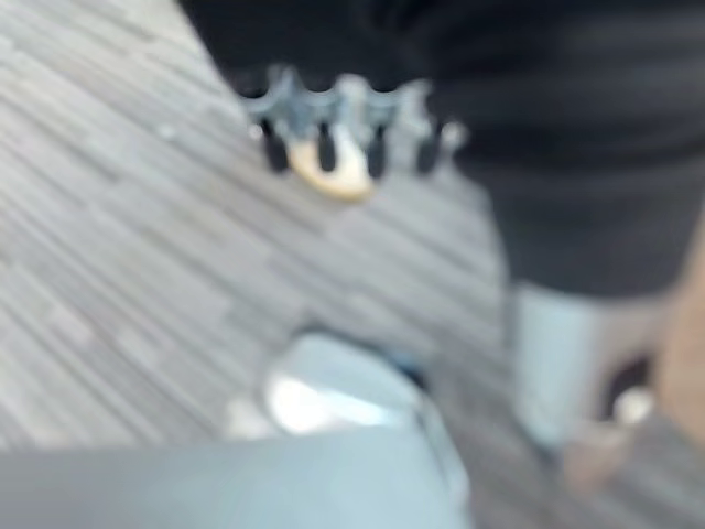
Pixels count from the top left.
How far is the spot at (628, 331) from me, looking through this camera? 0.091m
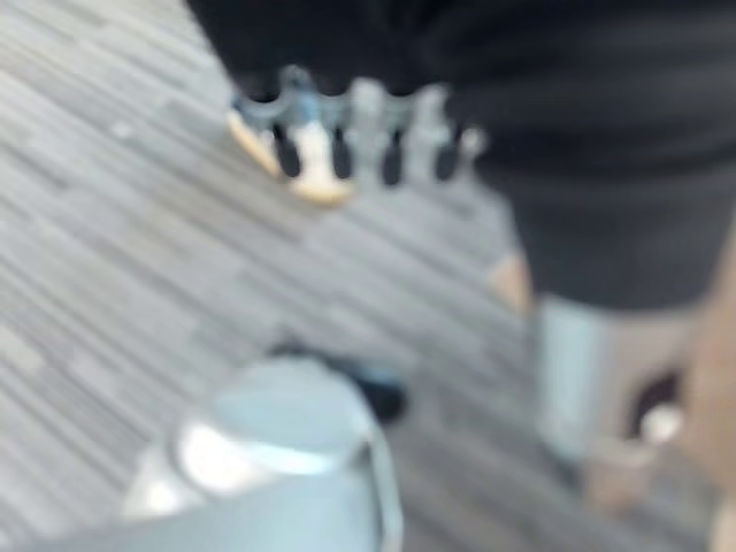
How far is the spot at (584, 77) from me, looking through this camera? 0.060m
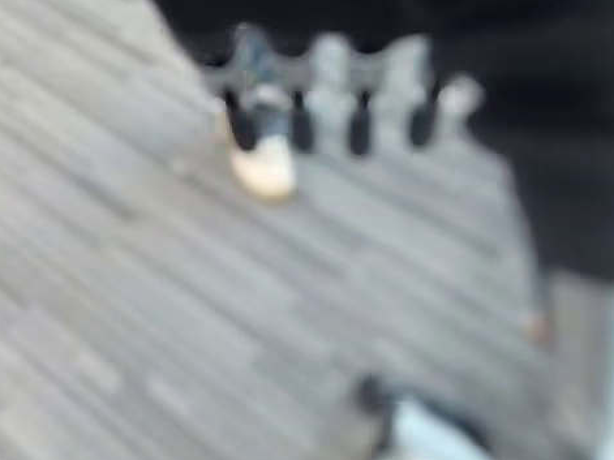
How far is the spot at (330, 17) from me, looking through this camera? 0.088m
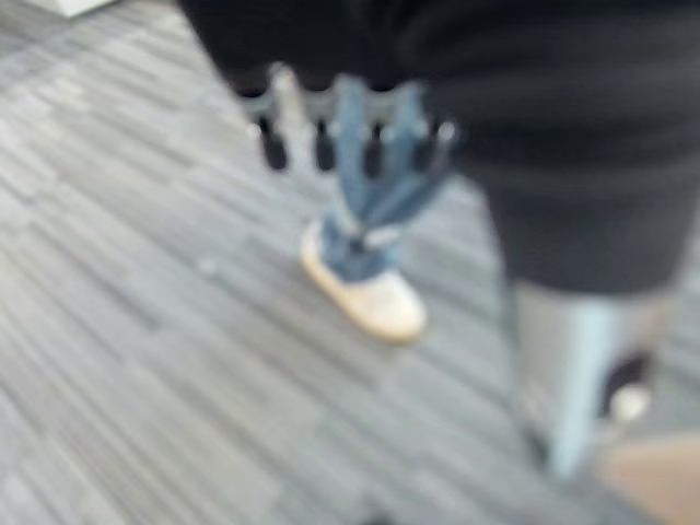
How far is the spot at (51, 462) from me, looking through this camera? 0.476m
